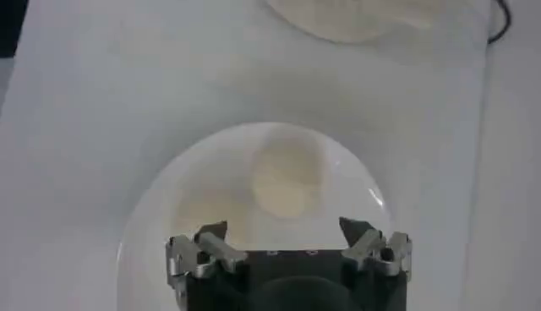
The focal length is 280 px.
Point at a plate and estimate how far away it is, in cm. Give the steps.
Position in the image: (267, 176)
Edge pixels: (119, 248), (361, 162)
Apparent size = √((361 − 119)² + (248 − 162)²) = 257 px
Real size ≈ 26.7 cm
Depth = focal length × real size / apparent size = 280 × 26.7 / 257 = 29.1 cm
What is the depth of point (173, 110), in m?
0.290
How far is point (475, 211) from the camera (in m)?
0.415
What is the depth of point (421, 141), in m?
0.388
